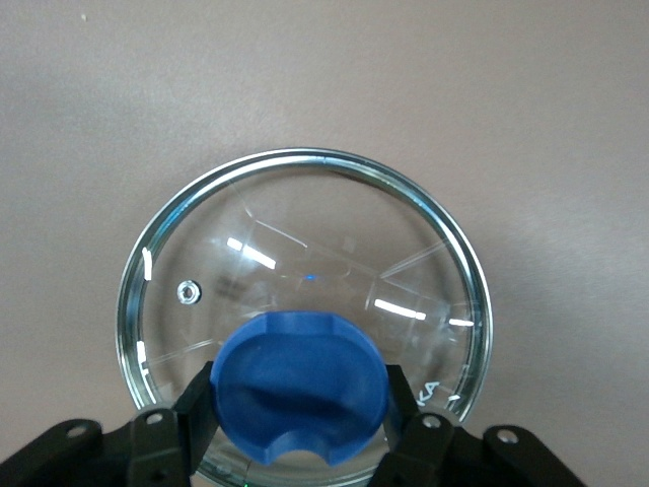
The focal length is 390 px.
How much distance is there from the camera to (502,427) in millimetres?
109

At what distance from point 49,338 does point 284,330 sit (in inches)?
5.82

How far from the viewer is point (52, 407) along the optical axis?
8.23 inches

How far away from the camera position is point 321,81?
0.607 ft

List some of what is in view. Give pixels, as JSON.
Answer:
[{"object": "glass lid", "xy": [304, 234]}]

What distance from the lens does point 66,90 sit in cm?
18.8

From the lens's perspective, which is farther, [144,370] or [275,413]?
[144,370]

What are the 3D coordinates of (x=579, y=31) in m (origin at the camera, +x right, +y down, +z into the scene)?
(0.117, -0.100, 0.180)

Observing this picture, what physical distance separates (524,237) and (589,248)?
0.108 ft

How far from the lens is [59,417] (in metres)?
0.21

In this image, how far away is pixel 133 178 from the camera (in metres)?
0.19

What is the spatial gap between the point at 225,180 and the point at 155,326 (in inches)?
3.29

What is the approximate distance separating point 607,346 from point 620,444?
2.16 inches

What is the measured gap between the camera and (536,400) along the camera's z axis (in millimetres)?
203

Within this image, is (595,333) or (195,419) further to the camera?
(595,333)

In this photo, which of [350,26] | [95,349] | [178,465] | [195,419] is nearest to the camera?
[178,465]

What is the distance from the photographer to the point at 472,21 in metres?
0.18

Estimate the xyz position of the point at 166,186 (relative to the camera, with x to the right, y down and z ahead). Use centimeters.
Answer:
(-7.9, -3.0, 19.3)
